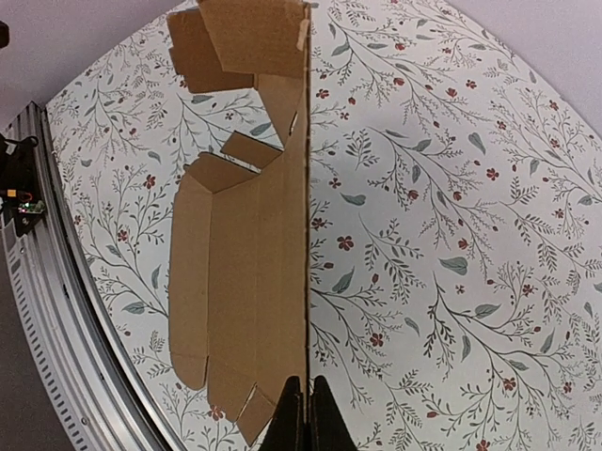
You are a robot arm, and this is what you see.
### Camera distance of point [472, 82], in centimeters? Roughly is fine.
38 centimeters.

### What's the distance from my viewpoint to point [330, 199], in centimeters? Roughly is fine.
35 centimeters.

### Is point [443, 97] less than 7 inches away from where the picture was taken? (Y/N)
N.

